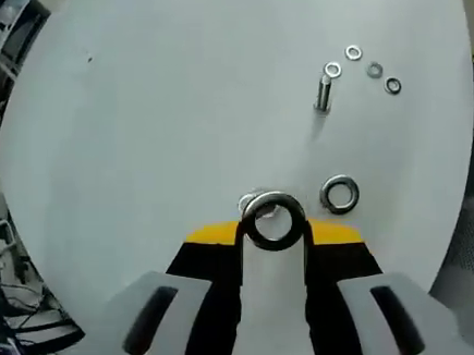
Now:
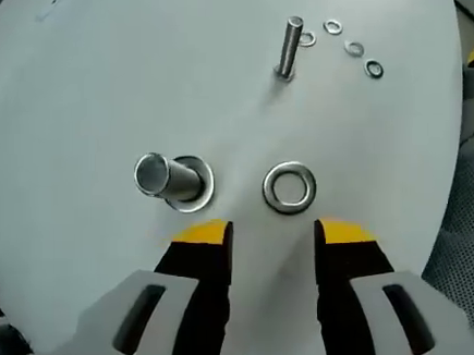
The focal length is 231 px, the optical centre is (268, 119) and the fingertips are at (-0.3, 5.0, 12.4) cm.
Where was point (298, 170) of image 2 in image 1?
[345, 180]
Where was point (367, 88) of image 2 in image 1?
[389, 105]
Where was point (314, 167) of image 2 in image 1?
[356, 176]
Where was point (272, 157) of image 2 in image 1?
[325, 173]
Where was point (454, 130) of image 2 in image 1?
[467, 125]
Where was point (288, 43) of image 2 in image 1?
[323, 86]
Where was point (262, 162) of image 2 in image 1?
[317, 179]
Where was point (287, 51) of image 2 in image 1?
[322, 91]
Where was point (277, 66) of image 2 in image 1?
[315, 103]
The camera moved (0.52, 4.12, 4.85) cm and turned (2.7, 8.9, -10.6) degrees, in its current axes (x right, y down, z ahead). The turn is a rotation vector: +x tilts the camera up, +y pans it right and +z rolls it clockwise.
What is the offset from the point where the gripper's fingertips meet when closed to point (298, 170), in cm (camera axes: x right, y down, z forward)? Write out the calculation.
Match in image 1: (345, 180)
Lens distortion: too large to triangulate
Estimated depth ~ 15.7 cm
Right of the camera = (x - centre x) * depth / focal length = (298 - 268) * 15.7 / 231 = 2.0 cm
Down from the camera = (y - centre y) * depth / focal length = (170 - 119) * 15.7 / 231 = 3.5 cm
From the fingertips = (right, down, depth) - fingertips = (2.0, 3.5, 15.7) - (-0.3, 5.0, 12.4) = (2.3, -1.5, 3.3) cm
Is that point where the fingertips would close? no
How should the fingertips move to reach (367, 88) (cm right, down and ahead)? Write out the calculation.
Match in image 1: (389, 105)
Lens distortion: large, but it has little effect on this depth
With the camera's turn undone = (389, 105) rotated by (-2.7, -8.9, 10.6) degrees = (346, 134)
Parallax in y = 134 - 88 = 46 px
Pixels from centre = 134 - 119 = 15 px
Depth = (focal length * move down - pixels from centre * move ahead) / parallax = (231 * 4.12 - 15 * 4.85) / 46 = (951.72 - 72.75) / 46 = 878.97 / 46 = 19.1 cm
Right of the camera ~ 8.8 cm
Down from the camera ~ -2.8 cm
From the fingertips = (right, down, depth) - fingertips = (8.8, -2.8, 19.1) - (-0.3, 5.0, 12.4) = (9.1, -7.8, 6.7) cm
Is that point where the fingertips would close? no
